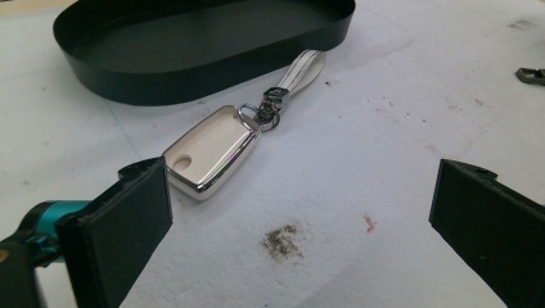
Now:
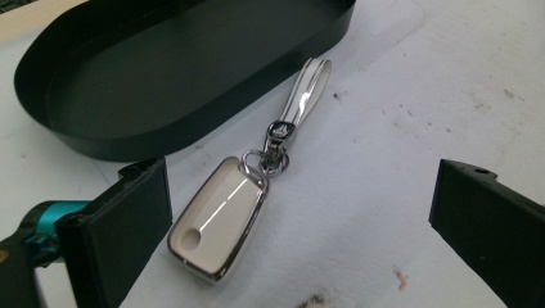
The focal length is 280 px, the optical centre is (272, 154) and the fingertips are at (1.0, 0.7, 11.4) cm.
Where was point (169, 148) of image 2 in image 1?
[173, 98]
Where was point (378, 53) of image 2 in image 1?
[368, 59]
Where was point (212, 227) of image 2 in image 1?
[202, 155]
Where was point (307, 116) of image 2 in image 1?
[300, 91]
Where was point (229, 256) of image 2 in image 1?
[214, 176]
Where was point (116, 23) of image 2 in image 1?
[146, 7]
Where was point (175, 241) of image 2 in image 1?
[167, 160]
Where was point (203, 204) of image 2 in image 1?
[198, 139]
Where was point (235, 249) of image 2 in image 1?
[221, 172]
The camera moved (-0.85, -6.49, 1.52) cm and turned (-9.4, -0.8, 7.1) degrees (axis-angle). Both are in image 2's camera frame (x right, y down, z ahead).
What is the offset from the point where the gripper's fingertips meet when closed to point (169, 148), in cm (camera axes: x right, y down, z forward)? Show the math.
Match in image 1: (173, 98)
Lens distortion: small
Without the rotation = (173, 98) rotated by (9.4, 0.8, -7.1) degrees = (164, 62)
Disparity in y = 62 - 148 = -86 px
Pixels from centre = 62 - 154 = -92 px
Depth = (focal length * move down - pixels from centre * move ahead) / disparity = (280 * (-6.49) - (-92) * 1.52) / (-86) = (-1817.2 - (-139.84)) / (-86) = -1677.36 / (-86) = 19.5 cm
Right of the camera = (x - centre x) * depth / focal length = (169 - 272) * 19.5 / 280 = -7.2 cm
Down from the camera = (y - centre y) * depth / focal length = (148 - 154) * 19.5 / 280 = -0.4 cm
Offset = (right, down, depth) - fingertips = (-7.2, -0.4, 19.5) - (1.0, 0.7, 11.4) = (-8.2, -1.1, 8.1) cm
Is that point where the fingertips would close? no
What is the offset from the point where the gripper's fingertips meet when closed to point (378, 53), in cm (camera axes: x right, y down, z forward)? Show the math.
Match in image 1: (368, 59)
Lens distortion: small
Without the rotation = (368, 59) rotated by (9.4, 0.8, -7.1) degrees = (364, -9)
Disparity in y = -9 - 53 = -62 px
Pixels from centre = -9 - 154 = -163 px
Depth = (focal length * move down - pixels from centre * move ahead) / disparity = (280 * (-6.49) - (-163) * 1.52) / (-62) = (-1817.2 - (-247.76)) / (-62) = -1569.44 / (-62) = 25.3 cm
Right of the camera = (x - centre x) * depth / focal length = (378 - 272) * 25.3 / 280 = 9.6 cm
Down from the camera = (y - centre y) * depth / focal length = (53 - 154) * 25.3 / 280 = -9.1 cm
Offset = (right, down, depth) - fingertips = (9.6, -9.1, 25.3) - (1.0, 0.7, 11.4) = (8.6, -9.8, 13.9) cm
Is that point where the fingertips would close? no
